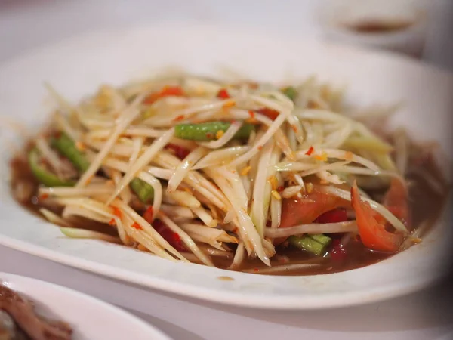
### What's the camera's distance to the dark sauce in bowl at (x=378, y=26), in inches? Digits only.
18.1

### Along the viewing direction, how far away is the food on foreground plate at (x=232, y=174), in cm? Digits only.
30.2

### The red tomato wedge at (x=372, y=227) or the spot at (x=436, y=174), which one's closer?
red tomato wedge at (x=372, y=227)

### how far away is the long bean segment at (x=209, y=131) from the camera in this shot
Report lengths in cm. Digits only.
31.0

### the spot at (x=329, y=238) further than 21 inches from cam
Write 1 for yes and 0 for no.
0

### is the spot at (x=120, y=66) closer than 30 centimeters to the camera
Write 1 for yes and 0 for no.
0

